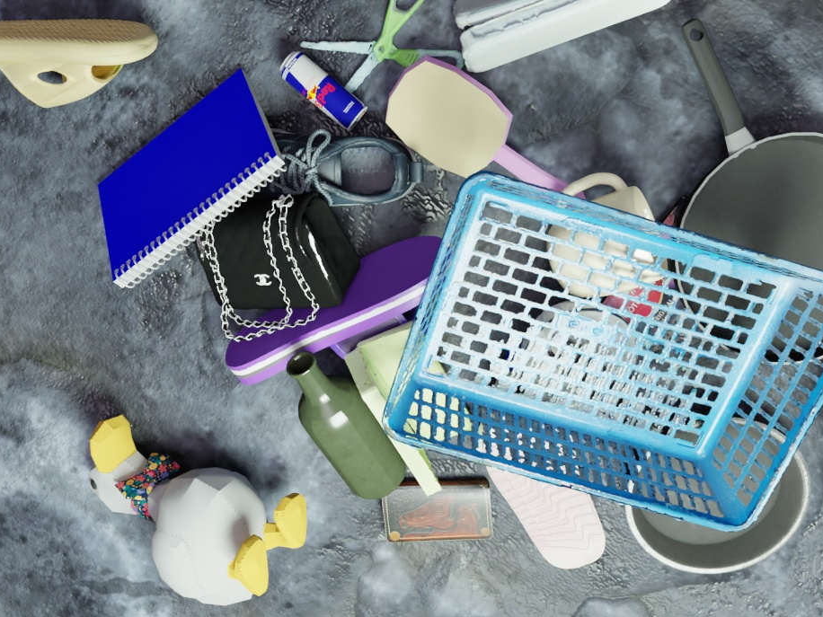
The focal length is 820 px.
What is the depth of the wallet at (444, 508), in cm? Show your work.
Edges: (382, 510), (491, 508)
Physical size ≈ 12.6 cm
Size in pixels = √((491 − 382)² + (510 − 508)²) = 109 px
Distance = focal length × physical size ÷ size in pixels = 820 × 12.6 ÷ 109 = 94.8 cm
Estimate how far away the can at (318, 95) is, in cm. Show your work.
Edges: (284, 59), (358, 121)
Physical size ≈ 10.0 cm
Size in pixels = √((358 − 284)² + (121 − 59)²) = 97 px
Distance = focal length × physical size ÷ size in pixels = 820 × 10.0 ÷ 97 = 84.5 cm
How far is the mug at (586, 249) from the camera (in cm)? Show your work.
Edges: (601, 172), (601, 297)
Physical size ≈ 12.4 cm
Size in pixels = 297 − 172 = 125 px
Distance = focal length × physical size ÷ size in pixels = 820 × 12.4 ÷ 125 = 81.3 cm
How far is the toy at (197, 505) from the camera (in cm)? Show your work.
Edges: (89, 447), (304, 543)
Physical size ≈ 26.9 cm
Size in pixels = √((304 − 89)² + (543 − 447)²) = 235 px
Distance = focal length × physical size ÷ size in pixels = 820 × 26.9 ÷ 235 = 93.9 cm
